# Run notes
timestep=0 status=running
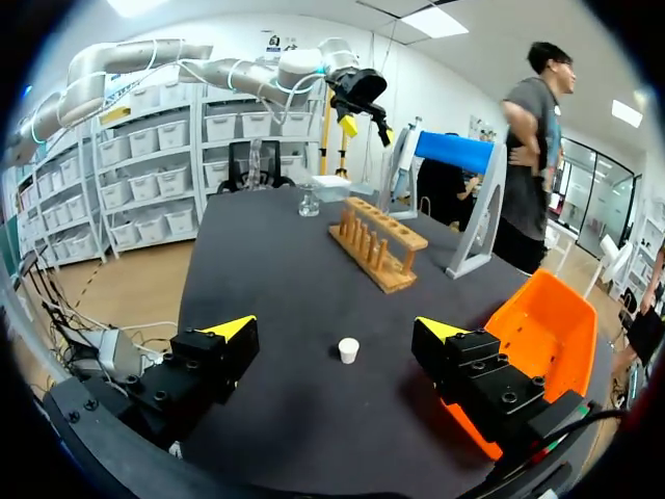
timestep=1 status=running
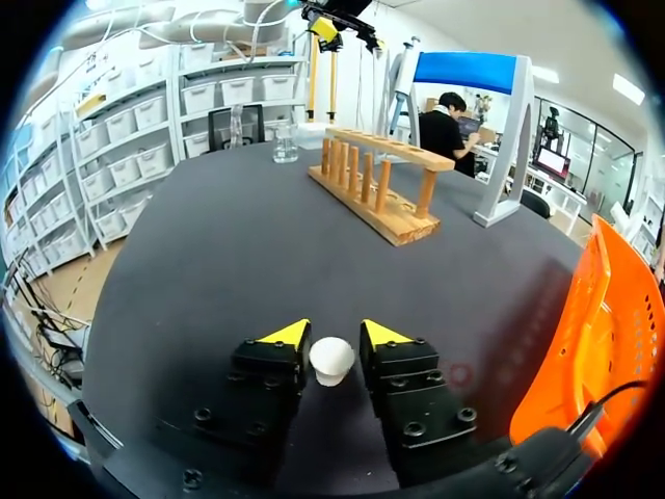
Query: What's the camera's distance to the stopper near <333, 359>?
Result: 0.088 metres
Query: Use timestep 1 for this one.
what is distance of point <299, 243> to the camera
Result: 0.213 metres
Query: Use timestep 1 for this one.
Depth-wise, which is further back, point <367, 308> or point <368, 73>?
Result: Point <368, 73>
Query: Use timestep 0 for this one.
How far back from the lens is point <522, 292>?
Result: 0.200 metres
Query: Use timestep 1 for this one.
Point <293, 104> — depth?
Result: 1.628 metres
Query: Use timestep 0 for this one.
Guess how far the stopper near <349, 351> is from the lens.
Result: 0.213 metres
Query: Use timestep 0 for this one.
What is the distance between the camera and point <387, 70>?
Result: 2.294 metres
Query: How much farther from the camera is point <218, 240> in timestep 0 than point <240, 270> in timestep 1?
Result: 0.278 metres
